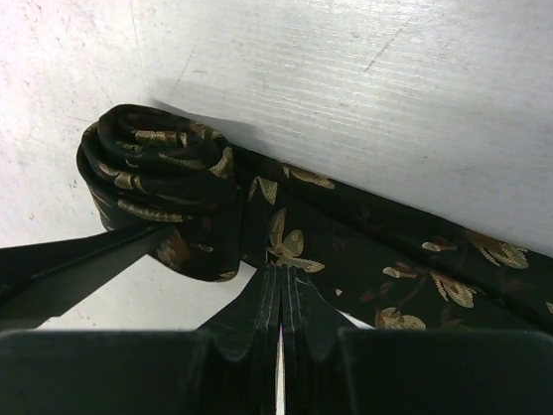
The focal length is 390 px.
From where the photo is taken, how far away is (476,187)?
0.466 feet

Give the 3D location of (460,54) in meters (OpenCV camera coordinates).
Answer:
(0.060, -0.050, 0.124)

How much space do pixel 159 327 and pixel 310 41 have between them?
0.242 m

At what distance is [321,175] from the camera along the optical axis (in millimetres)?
170

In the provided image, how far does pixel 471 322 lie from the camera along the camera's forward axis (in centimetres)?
15.5

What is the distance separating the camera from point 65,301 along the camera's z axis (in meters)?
0.162

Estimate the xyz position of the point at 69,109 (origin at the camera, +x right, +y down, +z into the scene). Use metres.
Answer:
(-0.121, -0.057, 0.227)

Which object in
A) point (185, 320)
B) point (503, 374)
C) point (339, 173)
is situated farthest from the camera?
point (185, 320)

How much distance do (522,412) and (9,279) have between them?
14.7 cm

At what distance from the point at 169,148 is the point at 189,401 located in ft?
0.473

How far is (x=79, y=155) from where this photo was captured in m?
0.175

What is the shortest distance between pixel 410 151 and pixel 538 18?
5.6 centimetres

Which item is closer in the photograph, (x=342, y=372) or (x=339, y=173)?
(x=342, y=372)

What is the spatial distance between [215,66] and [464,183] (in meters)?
0.112

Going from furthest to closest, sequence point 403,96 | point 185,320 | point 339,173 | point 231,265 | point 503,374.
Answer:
point 185,320
point 231,265
point 339,173
point 403,96
point 503,374

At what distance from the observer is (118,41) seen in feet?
0.611

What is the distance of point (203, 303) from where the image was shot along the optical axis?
25.9 centimetres

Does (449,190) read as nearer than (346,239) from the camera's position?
Yes

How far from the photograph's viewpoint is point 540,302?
14.2 centimetres

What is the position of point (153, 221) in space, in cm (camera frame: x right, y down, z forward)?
(-5.4, 0.6, 17.2)

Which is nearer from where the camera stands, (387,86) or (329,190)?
(387,86)

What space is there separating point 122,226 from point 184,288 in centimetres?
9.5

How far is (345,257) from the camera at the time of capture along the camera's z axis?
0.564 ft
